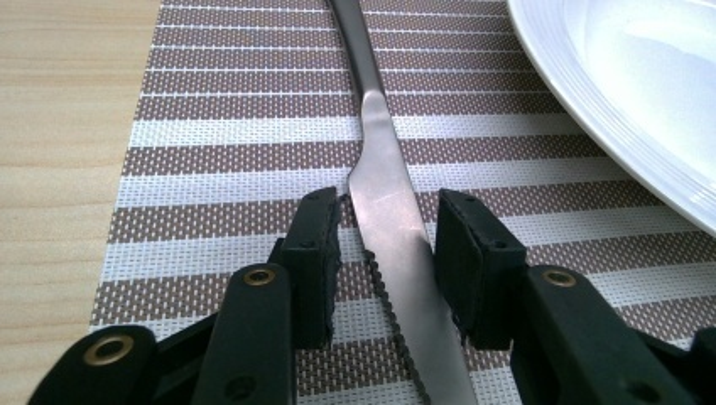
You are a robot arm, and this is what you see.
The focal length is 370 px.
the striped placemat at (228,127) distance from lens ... 12.9 cm
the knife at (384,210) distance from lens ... 11.8 cm
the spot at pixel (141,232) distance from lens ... 10.8 cm
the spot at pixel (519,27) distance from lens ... 11.8 cm
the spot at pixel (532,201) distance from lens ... 13.0 cm
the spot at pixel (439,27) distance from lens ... 17.1 cm
